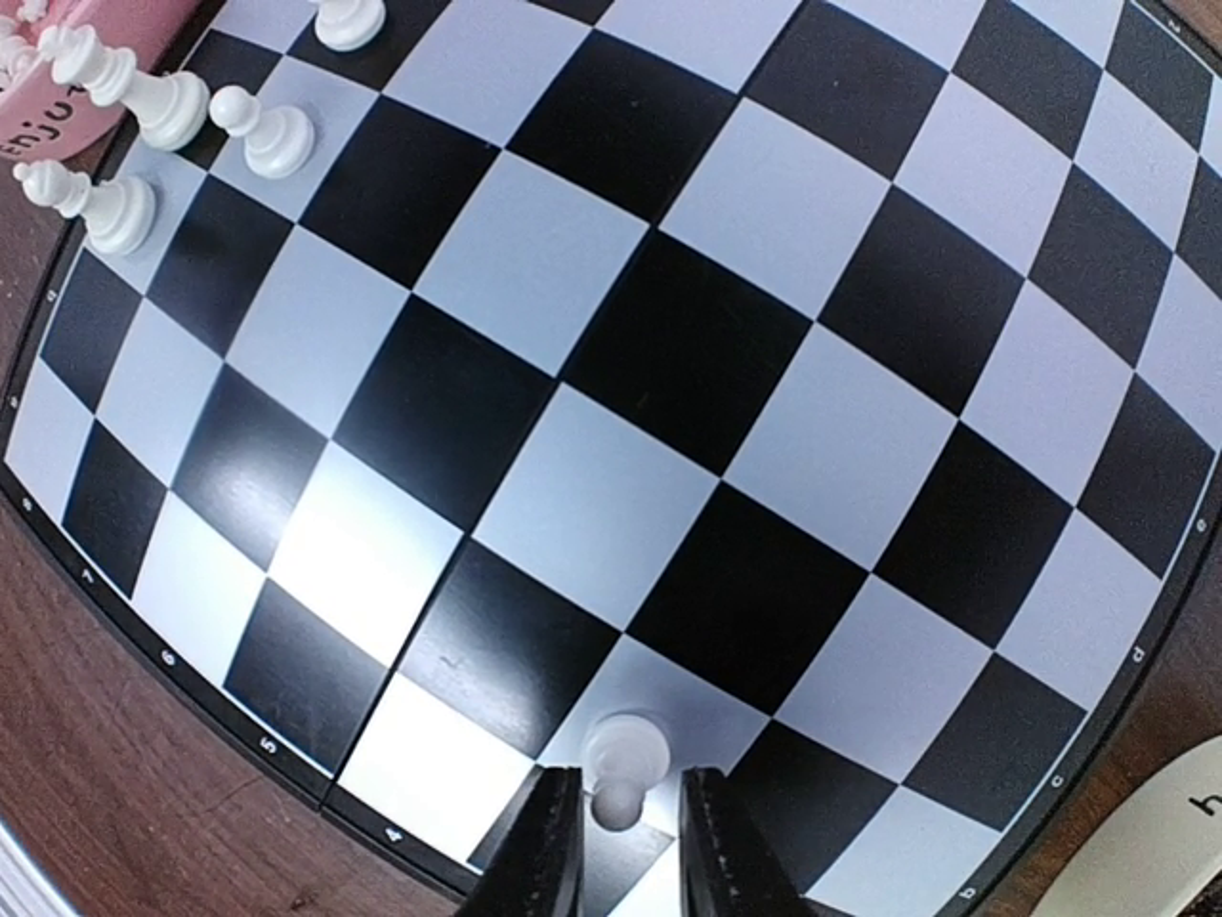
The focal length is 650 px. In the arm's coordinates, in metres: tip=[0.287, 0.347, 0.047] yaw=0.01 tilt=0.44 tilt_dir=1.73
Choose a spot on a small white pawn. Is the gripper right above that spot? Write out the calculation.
Small white pawn: pixel (277, 134)
Going straight down, the gripper lands at: (631, 800)
Offset right in the picture ~ -0.068 m
Offset up in the picture ~ 0.119 m
Picture right, in the arm's axes = (cos(yaw), sin(yaw)) = (cos(0.01), sin(0.01)) = (1.000, 0.010)
Picture up, in the arm's axes = (-sin(yaw), cos(yaw)) = (-0.010, 1.000)
Move = offset right * picture right + offset up * picture up = -0.068 * (1.000, 0.010) + 0.119 * (-0.010, 1.000) = (-0.069, 0.118) m
Target = tip + move = (0.287, 0.347) + (-0.069, 0.118) = (0.218, 0.465) m
Distance to move = sqrt((-0.069)**2 + 0.118**2) = 0.137 m
Lined up (within 0.02 m)? 0.137 >= 0.02, so no
